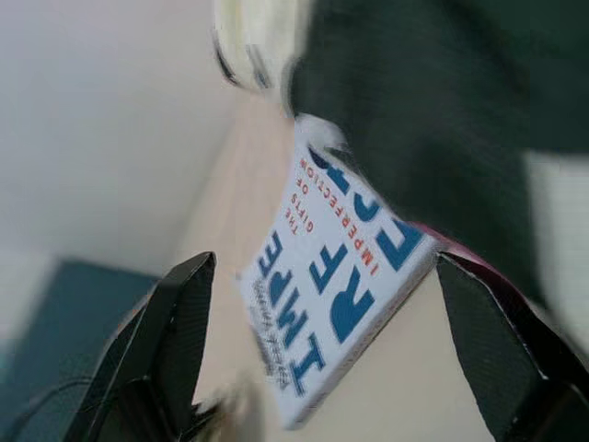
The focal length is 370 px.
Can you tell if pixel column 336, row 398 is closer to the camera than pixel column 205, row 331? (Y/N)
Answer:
N
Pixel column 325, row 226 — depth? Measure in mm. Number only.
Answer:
244
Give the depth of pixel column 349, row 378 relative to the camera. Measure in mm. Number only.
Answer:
206
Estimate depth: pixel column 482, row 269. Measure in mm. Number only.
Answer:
91
